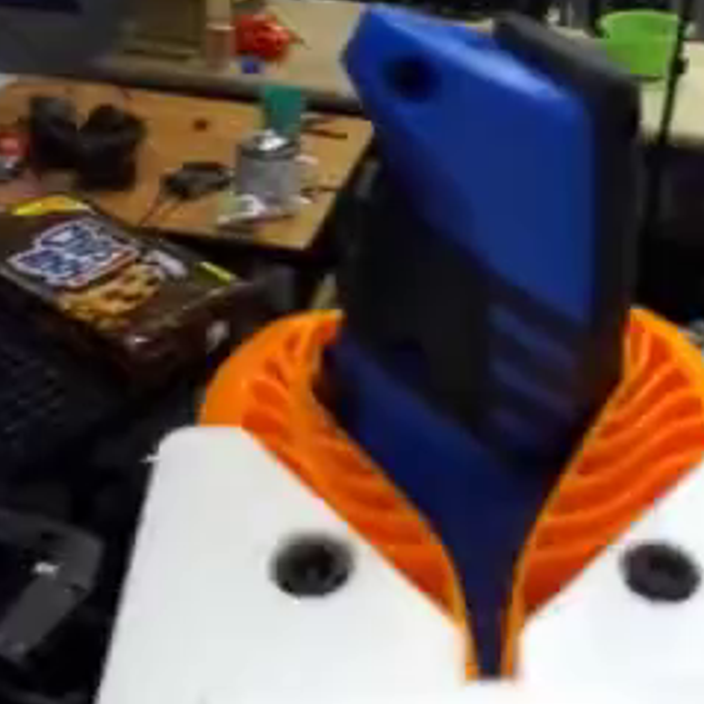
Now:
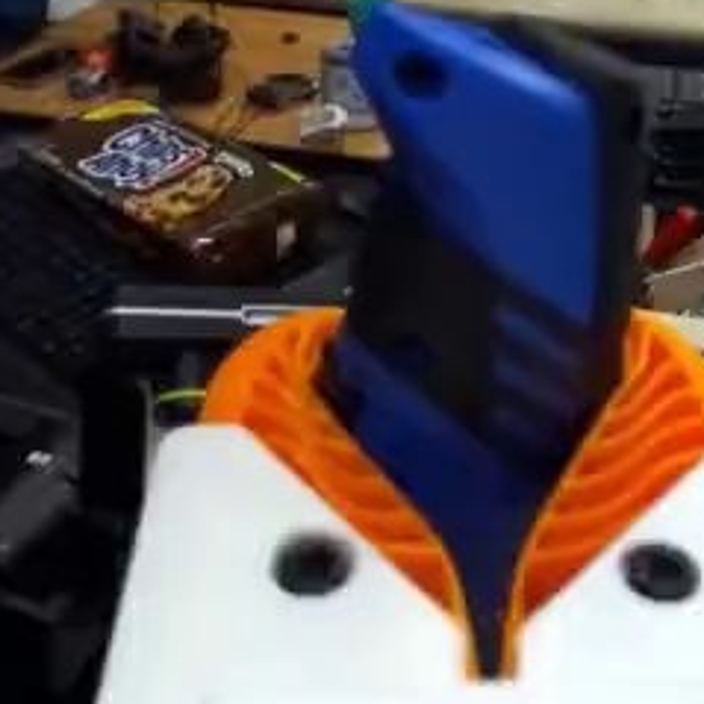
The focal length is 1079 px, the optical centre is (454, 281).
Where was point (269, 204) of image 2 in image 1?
[202, 304]
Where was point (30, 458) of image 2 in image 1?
[37, 567]
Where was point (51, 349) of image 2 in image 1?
out of view
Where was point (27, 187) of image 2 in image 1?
out of view
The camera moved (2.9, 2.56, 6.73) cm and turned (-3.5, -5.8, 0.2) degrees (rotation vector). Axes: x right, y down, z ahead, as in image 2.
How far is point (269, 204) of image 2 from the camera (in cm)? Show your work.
Same point in image 1: (202, 304)
Lens distortion: small
Corrected for the turn = (202, 304) rotated by (3.5, 5.8, -0.2) degrees = (315, 239)
Shift in x = 315 - 269 = 46 px
Pixels from centre = 315 - 454 = -139 px
Depth = (focal length * move right - pixels from centre * move ahead) / shift = (1079 * 2.9 - (-139) * 6.73) / 46 = (3129.1 - (-935.47)) / 46 = 4064.57 / 46 = 88.4 cm
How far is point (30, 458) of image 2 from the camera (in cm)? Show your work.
Same point in image 1: (37, 567)
Lens distortion: small
Corrected for the turn = (37, 567) rotated by (3.5, 5.8, -0.2) degrees = (164, 491)
Shift in x = 164 - 30 = 134 px
Pixels from centre = 164 - 454 = -290 px
Depth = (focal length * move right - pixels from centre * move ahead) / shift = (1079 * 2.9 - (-290) * 6.73) / 134 = (3129.1 - (-1951.7)) / 134 = 5080.8 / 134 = 37.9 cm
